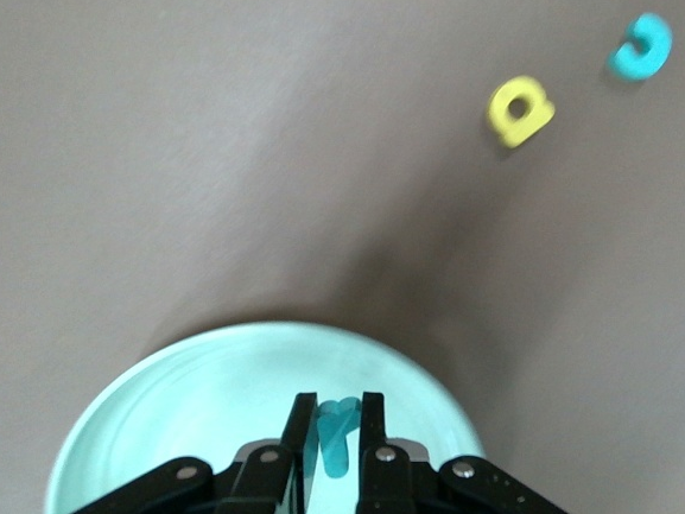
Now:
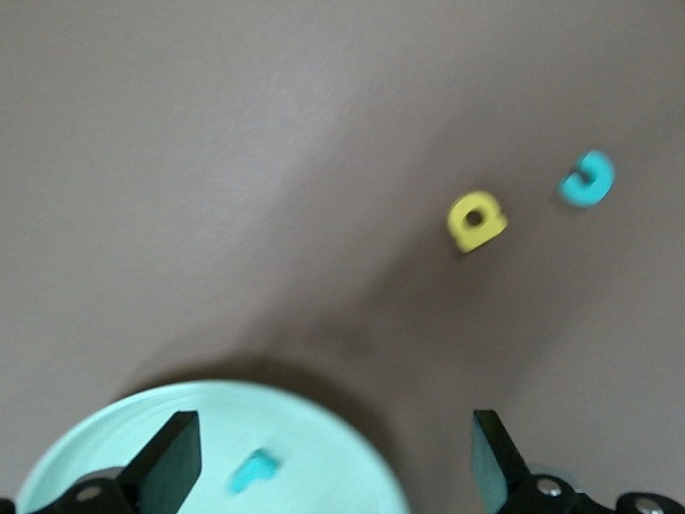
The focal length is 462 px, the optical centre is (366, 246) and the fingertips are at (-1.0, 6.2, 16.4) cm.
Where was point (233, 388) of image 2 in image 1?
[278, 332]
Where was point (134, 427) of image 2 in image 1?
[167, 391]
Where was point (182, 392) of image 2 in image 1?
[216, 342]
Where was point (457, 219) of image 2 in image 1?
[499, 111]
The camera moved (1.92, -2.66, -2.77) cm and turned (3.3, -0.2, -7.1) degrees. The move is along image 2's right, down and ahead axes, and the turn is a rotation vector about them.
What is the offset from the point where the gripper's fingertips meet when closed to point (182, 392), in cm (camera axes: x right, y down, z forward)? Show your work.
Match in image 1: (216, 342)
Lens distortion: small
Without the rotation = (216, 342) rotated by (-3.3, 0.2, 7.1) degrees = (203, 350)
Shift in y = 350 − 392 = -42 px
Pixels from centre = 350 − 246 = 104 px
Depth = (focal length × move down − pixels from centre × move ahead) ÷ shift = (462 × (-2.66) − 104 × (-2.77)) ÷ (-42) = (-1228.92 − (-288.08)) ÷ (-42) = -940.84 ÷ (-42) = 22.4 cm
Right of the camera = (x − centre x) × depth ÷ focal length = (182 − 366) × 22.4 ÷ 462 = -8.9 cm
Down from the camera = (y − centre y) × depth ÷ focal length = (392 − 246) × 22.4 ÷ 462 = 7.1 cm
Offset = (right, down, depth) − fingertips = (-8.9, 7.1, 22.4) − (-1.0, 6.2, 16.4) = (-7.9, 0.9, 6.0) cm
Is that point where the fingertips would close? no
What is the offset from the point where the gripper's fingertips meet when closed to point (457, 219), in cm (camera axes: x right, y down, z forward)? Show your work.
Match in image 1: (499, 111)
Lens distortion: small
Without the rotation = (499, 111) rotated by (-3.3, 0.2, 7.1) degrees = (513, 156)
Shift in y = 156 − 219 = -63 px
Pixels from centre = 156 − 246 = -90 px
Depth = (focal length × move down − pixels from centre × move ahead) ÷ shift = (462 × (-2.66) − (-90) × (-2.77)) ÷ (-63) = (-1228.92 − 249.3) ÷ (-63) = -1478.22 ÷ (-63) = 23.5 cm
Right of the camera = (x − centre x) × depth ÷ focal length = (457 − 366) × 23.5 ÷ 462 = 4.6 cm
Down from the camera = (y − centre y) × depth ÷ focal length = (219 − 246) × 23.5 ÷ 462 = -1.4 cm
Offset = (right, down, depth) − fingertips = (4.6, -1.4, 23.5) − (-1.0, 6.2, 16.4) = (5.6, -7.6, 7.1) cm
Is that point where the fingertips would close? no
